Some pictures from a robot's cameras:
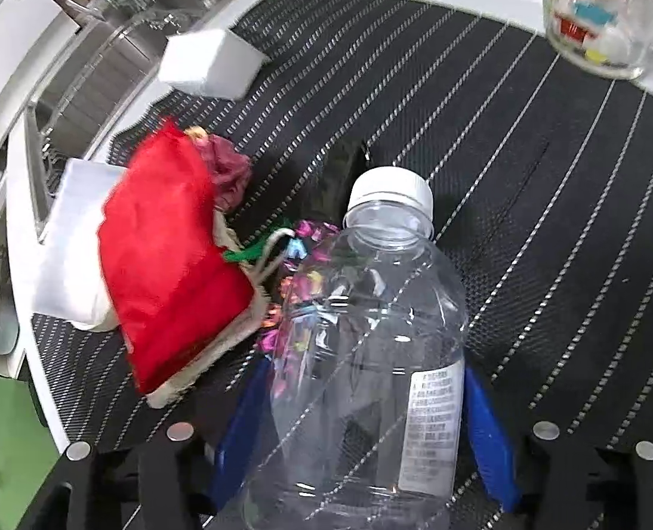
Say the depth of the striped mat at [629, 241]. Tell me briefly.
4.7 inches, roughly.
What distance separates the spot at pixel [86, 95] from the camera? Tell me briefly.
Close to 20.5 inches.
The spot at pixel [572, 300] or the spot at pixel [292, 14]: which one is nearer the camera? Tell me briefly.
It's the spot at pixel [572, 300].
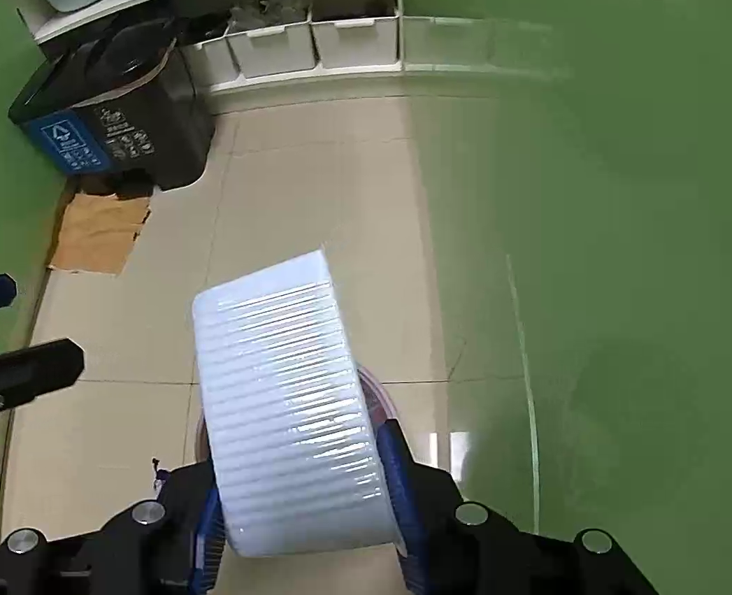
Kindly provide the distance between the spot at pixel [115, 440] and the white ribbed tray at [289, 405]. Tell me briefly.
I get 31.4 inches.
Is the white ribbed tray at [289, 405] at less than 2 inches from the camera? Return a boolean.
False
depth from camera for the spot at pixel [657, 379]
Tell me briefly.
Close to 5.2 inches.
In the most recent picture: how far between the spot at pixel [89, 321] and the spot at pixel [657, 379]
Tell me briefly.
It's about 39.0 inches.
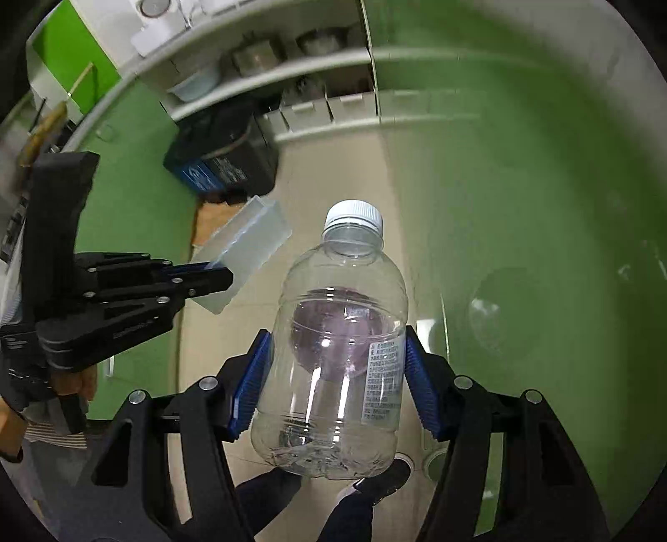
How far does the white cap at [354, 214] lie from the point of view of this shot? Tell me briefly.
Its depth is about 5.2 inches.
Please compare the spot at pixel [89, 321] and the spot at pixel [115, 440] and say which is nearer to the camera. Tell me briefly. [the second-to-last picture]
The spot at pixel [115, 440] is closest.
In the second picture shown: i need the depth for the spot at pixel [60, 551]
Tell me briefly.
It's 2.2 inches away.
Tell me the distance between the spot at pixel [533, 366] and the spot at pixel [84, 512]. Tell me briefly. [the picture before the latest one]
Best guess: 32.6 inches.
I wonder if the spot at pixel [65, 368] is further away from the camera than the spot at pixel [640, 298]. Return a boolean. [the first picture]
True
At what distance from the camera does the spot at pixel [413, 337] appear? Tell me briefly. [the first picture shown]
Estimated at 3.8 inches.
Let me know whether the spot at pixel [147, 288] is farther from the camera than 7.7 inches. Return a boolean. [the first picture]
False
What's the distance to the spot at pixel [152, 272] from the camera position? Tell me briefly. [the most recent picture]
6.4 inches from the camera.
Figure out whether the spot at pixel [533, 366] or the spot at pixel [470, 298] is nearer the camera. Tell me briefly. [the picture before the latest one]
The spot at pixel [533, 366].
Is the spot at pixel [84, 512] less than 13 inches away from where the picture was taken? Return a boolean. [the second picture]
False
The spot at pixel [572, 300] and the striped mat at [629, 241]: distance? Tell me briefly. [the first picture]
It comes to 1.6 inches.
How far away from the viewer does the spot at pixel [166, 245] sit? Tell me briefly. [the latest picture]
I'd say 35.5 inches.
